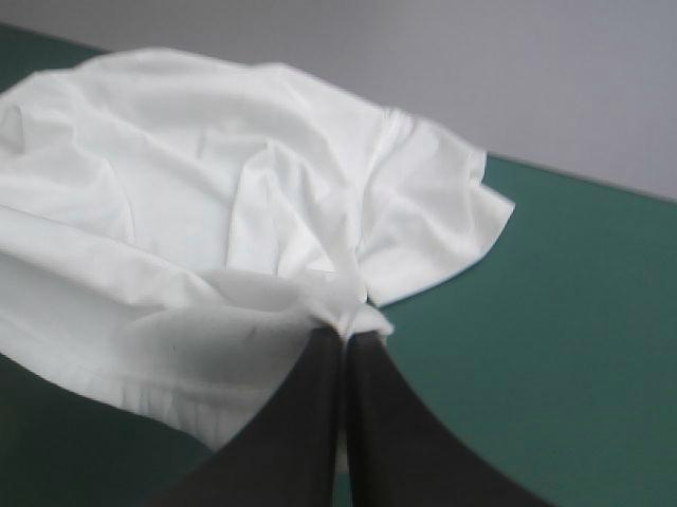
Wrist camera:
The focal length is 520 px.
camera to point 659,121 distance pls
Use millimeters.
approximately 523 mm
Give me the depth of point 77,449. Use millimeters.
approximately 365 mm
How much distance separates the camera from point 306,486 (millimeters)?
approximately 62 mm
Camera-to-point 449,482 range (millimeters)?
approximately 64 mm
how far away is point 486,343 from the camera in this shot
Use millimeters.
approximately 403 mm
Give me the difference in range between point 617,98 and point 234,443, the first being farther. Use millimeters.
approximately 458 mm
